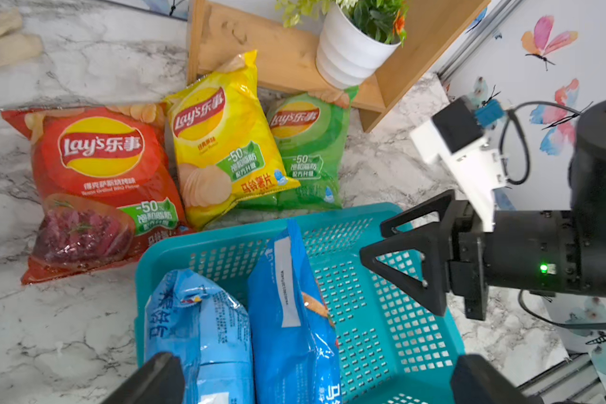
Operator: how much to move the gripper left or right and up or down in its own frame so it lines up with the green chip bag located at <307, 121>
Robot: Left: 12 mm, then down: 40 mm
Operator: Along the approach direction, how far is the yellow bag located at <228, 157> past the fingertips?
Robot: About 297 mm
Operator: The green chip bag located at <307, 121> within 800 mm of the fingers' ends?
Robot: Yes
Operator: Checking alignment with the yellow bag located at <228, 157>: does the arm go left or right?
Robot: Left
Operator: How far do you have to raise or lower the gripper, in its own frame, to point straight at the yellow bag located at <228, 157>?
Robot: Down: 55 mm
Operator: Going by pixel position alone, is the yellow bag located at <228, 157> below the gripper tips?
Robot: No
